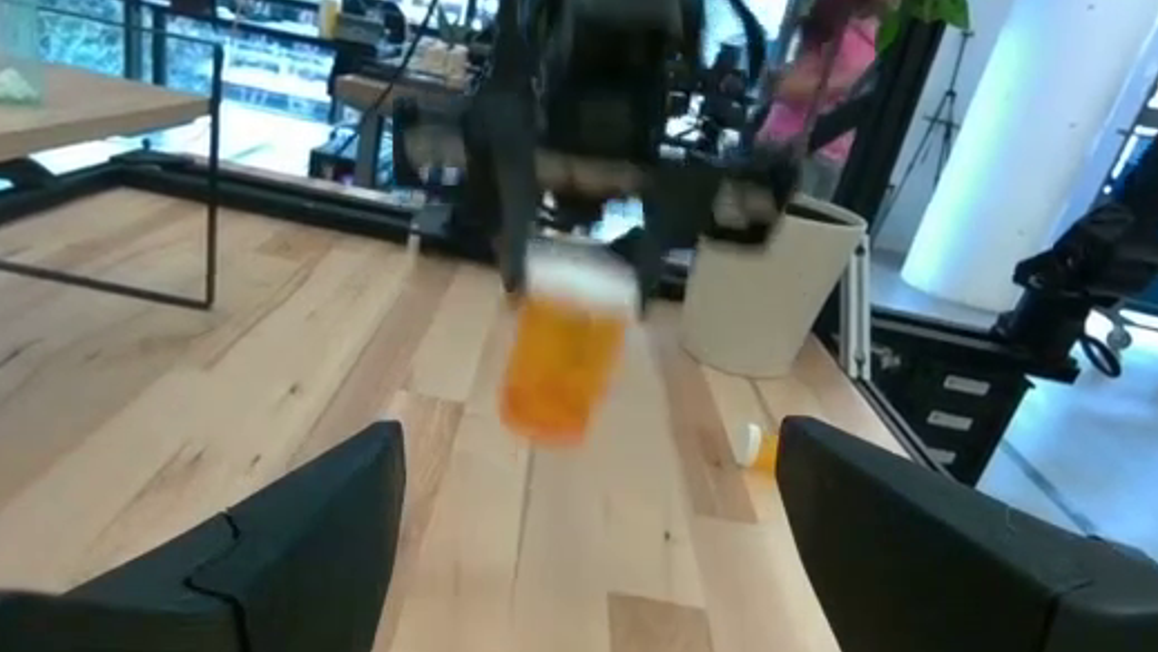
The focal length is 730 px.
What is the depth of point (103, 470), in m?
0.338
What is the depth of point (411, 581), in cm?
31.3
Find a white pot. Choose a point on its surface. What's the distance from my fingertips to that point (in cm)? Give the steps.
Where the fingertips would meet: pixel (592, 452), depth ≈ 11.0 cm
White pot: pixel (757, 289), depth ≈ 56.2 cm
Ahead = object depth − fingertip depth = 56.2 − 11.0 = 45.2 cm
Right of the fingertips ≈ 17.1 cm
Down from the fingertips ≈ -4.8 cm
Distance = √(ahead² + right² + down²) = √(45.2² + 17.1² + (-4.8)²) = 48.6 cm
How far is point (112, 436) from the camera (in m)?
0.362
